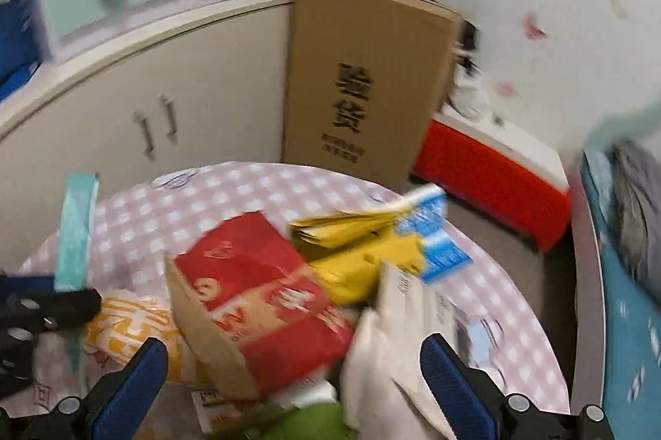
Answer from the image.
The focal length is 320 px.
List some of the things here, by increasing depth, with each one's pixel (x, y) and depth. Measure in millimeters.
1. red paper bag: [259, 294], 162 mm
2. yellow plastic package: [124, 320], 170 mm
3. yellow plastic package: [346, 251], 203 mm
4. red box: [475, 171], 1114 mm

